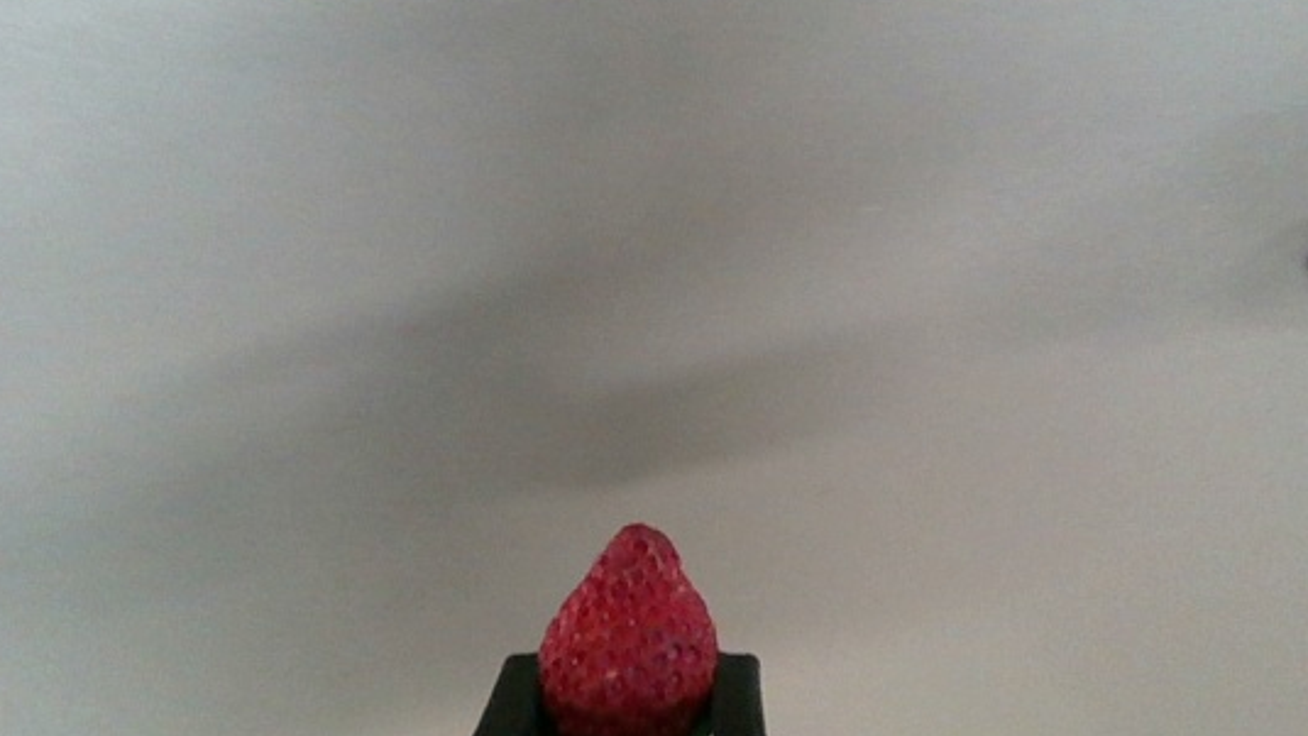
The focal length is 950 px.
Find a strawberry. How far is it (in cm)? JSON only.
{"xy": [629, 649], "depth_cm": 14.2}
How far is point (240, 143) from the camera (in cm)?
23.6
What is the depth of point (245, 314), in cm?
26.1
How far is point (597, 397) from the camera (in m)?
0.27
